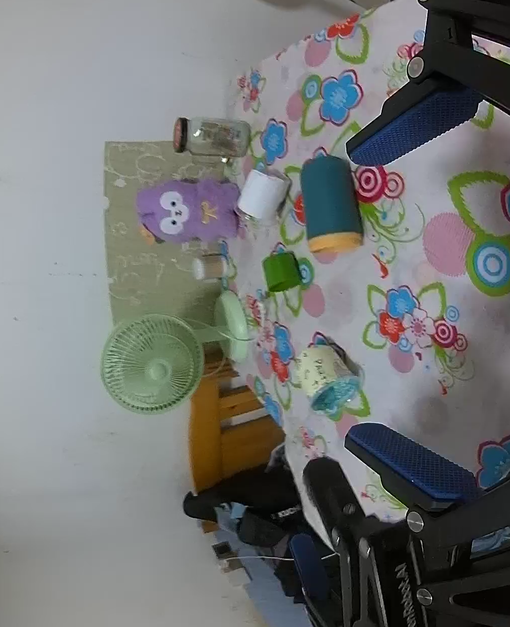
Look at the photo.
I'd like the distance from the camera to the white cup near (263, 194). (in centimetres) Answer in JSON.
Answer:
{"answer_cm": 43.6}
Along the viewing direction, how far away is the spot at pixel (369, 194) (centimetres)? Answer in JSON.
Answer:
{"answer_cm": 31.6}
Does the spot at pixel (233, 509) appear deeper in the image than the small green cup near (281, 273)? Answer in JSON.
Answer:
{"answer": true}
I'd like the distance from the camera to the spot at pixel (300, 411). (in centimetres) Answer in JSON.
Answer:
{"answer_cm": 53.0}
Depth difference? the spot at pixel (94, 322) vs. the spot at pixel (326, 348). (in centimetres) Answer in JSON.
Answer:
{"answer_cm": 28.8}
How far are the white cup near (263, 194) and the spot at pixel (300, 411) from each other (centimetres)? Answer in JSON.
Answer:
{"answer_cm": 37.0}
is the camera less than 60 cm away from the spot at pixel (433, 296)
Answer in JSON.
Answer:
{"answer": true}
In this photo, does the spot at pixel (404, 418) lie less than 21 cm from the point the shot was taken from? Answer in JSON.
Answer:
{"answer": false}
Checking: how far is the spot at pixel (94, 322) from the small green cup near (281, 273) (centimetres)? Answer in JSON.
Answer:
{"answer_cm": 49.8}
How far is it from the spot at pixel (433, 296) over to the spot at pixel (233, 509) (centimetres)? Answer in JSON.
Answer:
{"answer_cm": 103.7}
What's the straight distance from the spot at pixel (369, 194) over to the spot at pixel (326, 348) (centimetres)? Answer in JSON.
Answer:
{"answer_cm": 20.0}
